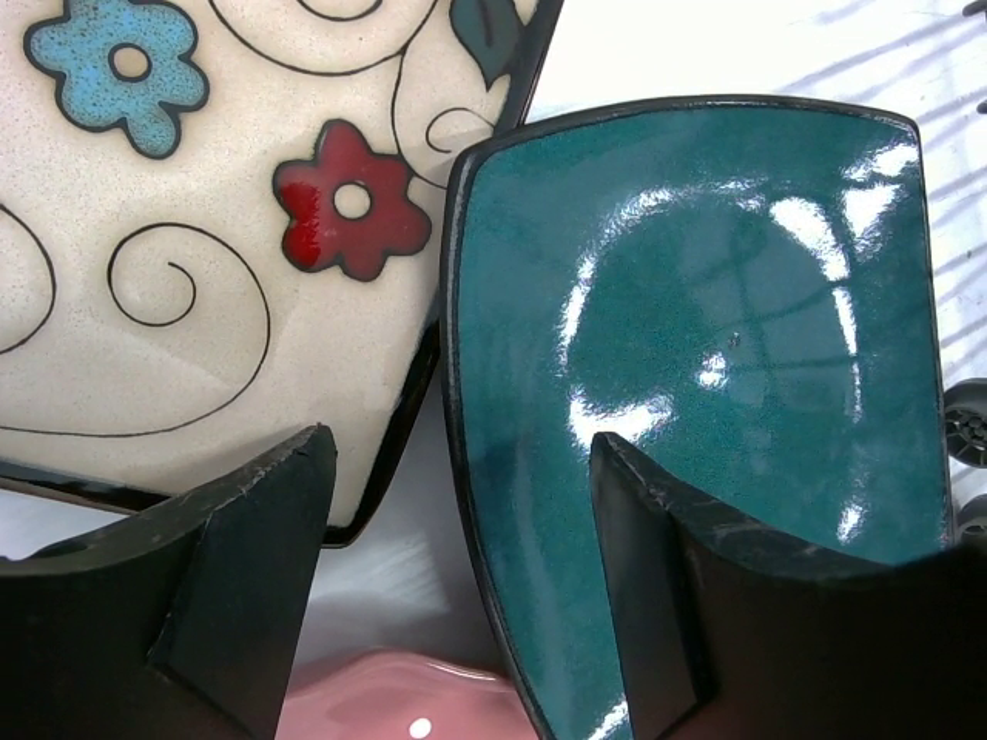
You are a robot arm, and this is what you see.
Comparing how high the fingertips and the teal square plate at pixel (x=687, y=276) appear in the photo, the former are lower.
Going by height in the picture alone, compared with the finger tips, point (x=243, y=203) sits higher.
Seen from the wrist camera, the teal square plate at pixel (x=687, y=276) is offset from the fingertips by 6.5cm right.
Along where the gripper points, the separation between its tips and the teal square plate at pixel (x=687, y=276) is 5.4cm.
